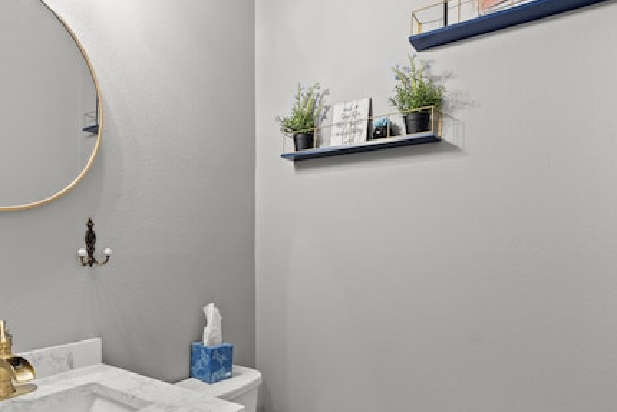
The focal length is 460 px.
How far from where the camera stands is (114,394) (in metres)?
1.07

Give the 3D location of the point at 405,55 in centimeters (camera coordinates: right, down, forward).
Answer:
(34, -54, 175)

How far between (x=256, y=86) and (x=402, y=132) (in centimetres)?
72

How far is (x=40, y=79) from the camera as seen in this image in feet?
4.04

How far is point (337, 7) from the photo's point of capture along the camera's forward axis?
1906 millimetres

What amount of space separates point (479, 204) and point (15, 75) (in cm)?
144

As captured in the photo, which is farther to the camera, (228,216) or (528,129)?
(228,216)

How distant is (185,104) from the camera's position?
171 centimetres

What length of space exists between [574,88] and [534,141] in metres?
0.17

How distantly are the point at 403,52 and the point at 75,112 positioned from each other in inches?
45.2

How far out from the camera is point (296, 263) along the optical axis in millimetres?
1924

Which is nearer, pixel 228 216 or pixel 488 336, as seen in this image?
pixel 488 336

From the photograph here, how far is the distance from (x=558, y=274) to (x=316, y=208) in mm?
863

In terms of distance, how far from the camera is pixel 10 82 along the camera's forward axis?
45.8 inches

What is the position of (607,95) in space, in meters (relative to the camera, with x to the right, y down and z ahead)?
(0.83, -0.30, 1.43)

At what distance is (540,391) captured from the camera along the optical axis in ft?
4.75

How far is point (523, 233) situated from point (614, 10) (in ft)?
2.16

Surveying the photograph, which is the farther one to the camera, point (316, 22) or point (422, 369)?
point (316, 22)

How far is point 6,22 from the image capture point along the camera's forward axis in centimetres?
116

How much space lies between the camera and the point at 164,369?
1527mm

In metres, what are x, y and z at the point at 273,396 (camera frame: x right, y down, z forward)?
(-0.16, 0.85, 1.95)
